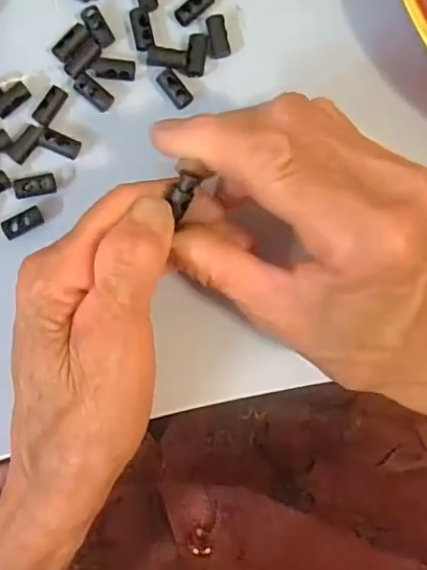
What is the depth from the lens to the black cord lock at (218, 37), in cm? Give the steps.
Opposite edges: (216, 14), (220, 59)
Physical size across the view ≈ 2.1 cm
Size in the image = √((220 − 216)² + (59 − 14)²) = 45 px
Focal length ≈ 540 px
Distance from the camera = focal length × physical size / size in the image = 540 × 2.1 / 45 = 25.2 cm
